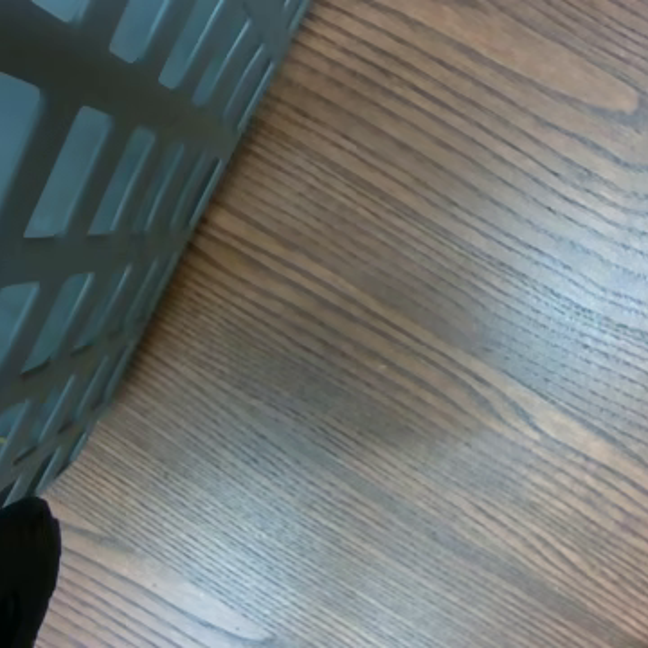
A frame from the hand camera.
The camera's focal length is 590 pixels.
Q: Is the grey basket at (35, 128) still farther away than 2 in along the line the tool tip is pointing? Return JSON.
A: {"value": false}
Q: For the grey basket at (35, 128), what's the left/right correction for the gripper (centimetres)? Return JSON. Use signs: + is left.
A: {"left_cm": 5.1}
